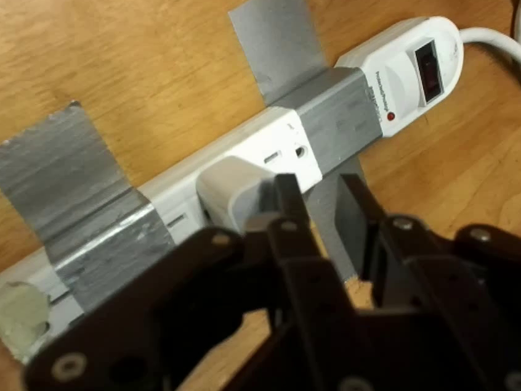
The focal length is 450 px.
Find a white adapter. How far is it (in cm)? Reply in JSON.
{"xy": [409, 58], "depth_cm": 25.2}
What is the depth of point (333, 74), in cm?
25.0
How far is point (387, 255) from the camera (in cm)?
11.9
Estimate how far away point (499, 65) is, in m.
0.342
